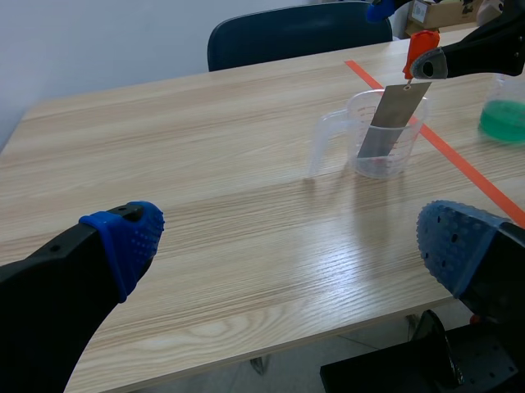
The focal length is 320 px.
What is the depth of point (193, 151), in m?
0.488
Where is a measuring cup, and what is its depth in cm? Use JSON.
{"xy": [381, 160], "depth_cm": 38.7}
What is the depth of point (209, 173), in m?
0.449
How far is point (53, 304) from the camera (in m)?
0.070
